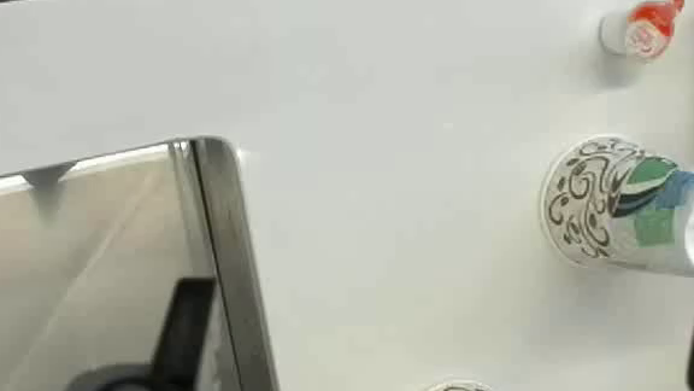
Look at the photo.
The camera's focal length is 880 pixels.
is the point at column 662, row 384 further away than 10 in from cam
yes
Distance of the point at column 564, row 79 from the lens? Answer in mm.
540 mm
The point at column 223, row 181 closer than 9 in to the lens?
no
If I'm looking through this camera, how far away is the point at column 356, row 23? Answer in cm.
49.3 cm
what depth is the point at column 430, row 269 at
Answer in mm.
529 mm
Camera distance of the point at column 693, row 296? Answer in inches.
23.3 in
